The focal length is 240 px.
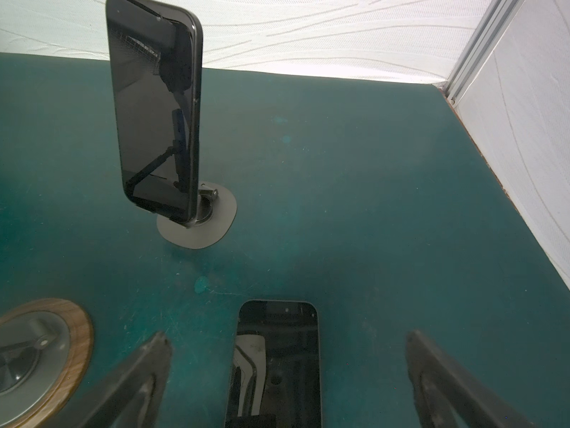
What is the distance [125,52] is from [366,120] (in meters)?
0.33

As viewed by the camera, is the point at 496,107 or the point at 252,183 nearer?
the point at 252,183

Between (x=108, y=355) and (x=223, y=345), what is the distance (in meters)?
0.09

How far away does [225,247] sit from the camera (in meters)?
0.26

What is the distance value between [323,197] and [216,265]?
14.7cm

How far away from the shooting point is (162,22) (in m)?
0.15

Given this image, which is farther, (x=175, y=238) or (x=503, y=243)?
(x=503, y=243)

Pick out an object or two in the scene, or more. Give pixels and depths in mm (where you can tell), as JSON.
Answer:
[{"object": "grey stand", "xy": [200, 227]}, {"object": "phone", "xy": [157, 111], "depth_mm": 177}]

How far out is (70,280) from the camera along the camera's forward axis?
228 millimetres

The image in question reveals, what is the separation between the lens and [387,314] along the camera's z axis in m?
0.23

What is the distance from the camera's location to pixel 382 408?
0.19 m

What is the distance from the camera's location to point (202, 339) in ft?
0.69

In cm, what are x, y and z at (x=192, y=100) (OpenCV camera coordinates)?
(-6.5, -7.4, 16.6)

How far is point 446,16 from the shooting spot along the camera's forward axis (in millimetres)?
397

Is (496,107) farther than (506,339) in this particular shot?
Yes

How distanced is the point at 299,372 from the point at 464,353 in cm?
15.0

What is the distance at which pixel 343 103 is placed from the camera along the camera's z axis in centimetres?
41.0

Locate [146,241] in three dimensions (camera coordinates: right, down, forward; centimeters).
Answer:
(-14.5, 2.7, 25.4)
